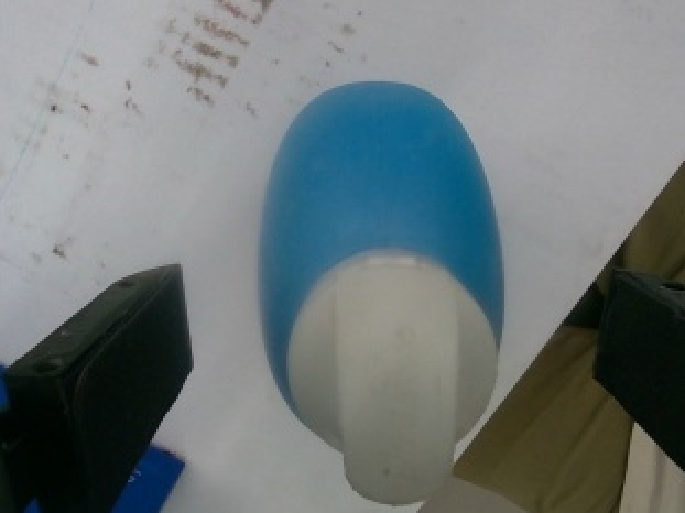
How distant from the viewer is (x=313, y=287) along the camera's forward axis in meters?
0.08

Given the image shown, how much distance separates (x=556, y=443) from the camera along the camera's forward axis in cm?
38.0

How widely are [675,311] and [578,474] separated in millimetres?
367

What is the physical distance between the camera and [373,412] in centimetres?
6.4

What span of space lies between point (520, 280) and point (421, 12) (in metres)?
0.15

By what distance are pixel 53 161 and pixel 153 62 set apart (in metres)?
0.08

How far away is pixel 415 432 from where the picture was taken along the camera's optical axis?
6.3 cm

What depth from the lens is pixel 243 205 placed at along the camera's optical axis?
0.844 feet

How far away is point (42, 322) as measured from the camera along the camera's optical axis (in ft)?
0.89

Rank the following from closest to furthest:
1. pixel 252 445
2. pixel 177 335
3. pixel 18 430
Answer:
pixel 18 430, pixel 177 335, pixel 252 445

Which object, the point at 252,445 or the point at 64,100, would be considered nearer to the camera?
the point at 64,100

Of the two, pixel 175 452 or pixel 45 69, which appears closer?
pixel 45 69

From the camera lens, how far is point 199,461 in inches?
11.26

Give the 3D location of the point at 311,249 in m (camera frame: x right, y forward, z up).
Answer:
(-0.006, 0.086, 0.001)

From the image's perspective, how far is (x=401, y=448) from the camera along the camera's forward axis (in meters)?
0.06

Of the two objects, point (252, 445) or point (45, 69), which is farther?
point (252, 445)

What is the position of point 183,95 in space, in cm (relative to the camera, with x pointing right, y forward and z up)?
(-8.2, 24.7, 8.3)

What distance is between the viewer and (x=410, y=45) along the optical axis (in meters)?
0.24

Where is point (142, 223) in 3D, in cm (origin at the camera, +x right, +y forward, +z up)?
(-10.9, 25.9, 1.8)

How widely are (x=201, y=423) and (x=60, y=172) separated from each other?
6.34 inches

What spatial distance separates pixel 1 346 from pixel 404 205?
0.940ft

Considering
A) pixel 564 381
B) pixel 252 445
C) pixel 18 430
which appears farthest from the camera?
pixel 564 381

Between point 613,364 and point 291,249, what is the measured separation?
6.5 cm
